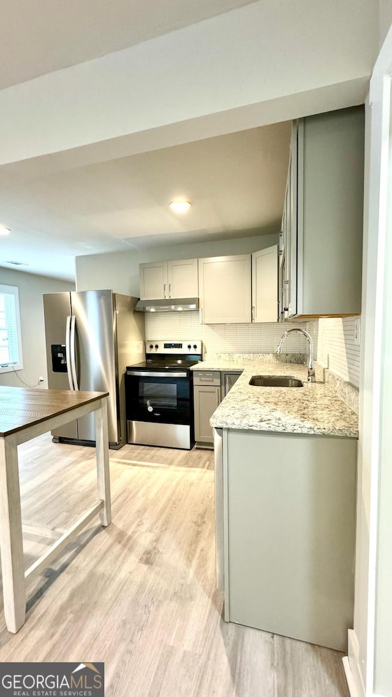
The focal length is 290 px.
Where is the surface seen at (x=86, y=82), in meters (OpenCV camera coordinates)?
(-0.45, -1.10, 1.19)

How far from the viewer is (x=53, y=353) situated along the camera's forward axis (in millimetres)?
3404

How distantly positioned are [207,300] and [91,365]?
1.50 metres

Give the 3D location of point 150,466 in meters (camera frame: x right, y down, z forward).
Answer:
(-0.44, 1.15, 2.78)

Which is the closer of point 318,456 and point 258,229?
point 318,456

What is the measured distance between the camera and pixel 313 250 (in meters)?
1.17

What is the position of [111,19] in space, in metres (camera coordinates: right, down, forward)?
(-0.30, -1.17, 1.01)

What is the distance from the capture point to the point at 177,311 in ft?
12.0

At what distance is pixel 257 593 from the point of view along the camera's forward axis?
1.22 meters

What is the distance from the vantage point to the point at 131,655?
1143 millimetres

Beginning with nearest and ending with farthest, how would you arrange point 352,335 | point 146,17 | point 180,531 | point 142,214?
point 146,17
point 352,335
point 180,531
point 142,214

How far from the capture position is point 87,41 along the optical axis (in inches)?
43.1

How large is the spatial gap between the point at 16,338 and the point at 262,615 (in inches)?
219

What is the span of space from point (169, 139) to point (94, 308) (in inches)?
87.5

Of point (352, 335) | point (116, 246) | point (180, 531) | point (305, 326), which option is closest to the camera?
point (352, 335)

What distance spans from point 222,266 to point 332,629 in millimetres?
2881

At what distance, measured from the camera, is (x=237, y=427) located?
3.83 feet

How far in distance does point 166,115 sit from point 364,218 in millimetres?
824

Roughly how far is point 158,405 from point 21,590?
6.50 feet

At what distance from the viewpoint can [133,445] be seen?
330 cm

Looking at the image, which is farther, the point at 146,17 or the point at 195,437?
the point at 195,437

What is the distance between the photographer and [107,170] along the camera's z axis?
1874 millimetres

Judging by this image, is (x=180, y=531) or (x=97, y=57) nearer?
(x=97, y=57)
